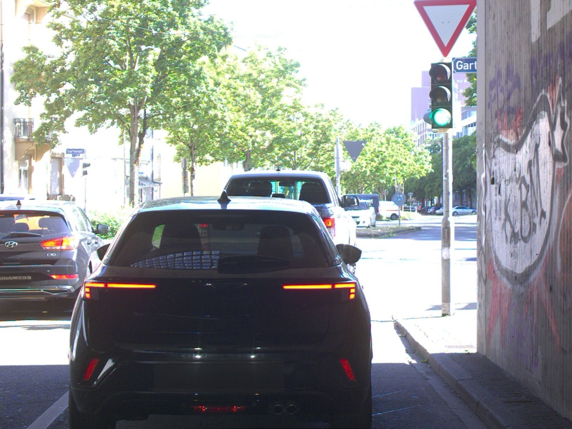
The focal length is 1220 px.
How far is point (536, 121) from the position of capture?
9.28 meters

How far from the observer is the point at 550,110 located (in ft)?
28.7

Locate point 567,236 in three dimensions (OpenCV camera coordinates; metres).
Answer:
(1.90, 0.15, 8.28)

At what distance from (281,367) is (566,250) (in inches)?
106

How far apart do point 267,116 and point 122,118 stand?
1582 cm

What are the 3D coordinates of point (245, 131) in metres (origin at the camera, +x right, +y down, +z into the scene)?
(-2.19, -4.46, 65.92)

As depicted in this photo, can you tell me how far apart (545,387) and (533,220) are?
1.29 metres

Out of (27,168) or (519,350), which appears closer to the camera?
(519,350)

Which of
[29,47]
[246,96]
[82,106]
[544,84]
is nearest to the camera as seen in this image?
[544,84]

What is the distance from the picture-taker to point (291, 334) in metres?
6.55

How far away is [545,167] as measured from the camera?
900 centimetres

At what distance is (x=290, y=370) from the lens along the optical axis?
6493 millimetres

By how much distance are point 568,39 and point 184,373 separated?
142 inches

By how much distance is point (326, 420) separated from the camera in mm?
6567

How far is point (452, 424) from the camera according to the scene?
8.52m

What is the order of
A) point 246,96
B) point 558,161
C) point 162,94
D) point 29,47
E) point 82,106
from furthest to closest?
point 246,96 > point 29,47 > point 82,106 > point 162,94 > point 558,161

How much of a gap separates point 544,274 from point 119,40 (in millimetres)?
41162

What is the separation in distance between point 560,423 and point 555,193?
1.62 metres

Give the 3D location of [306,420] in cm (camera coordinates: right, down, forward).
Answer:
(11, 113, 675)

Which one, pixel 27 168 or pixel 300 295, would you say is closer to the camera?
pixel 300 295

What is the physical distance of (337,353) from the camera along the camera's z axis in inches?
261

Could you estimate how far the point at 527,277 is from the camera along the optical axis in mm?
9596

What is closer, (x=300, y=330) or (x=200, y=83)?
(x=300, y=330)
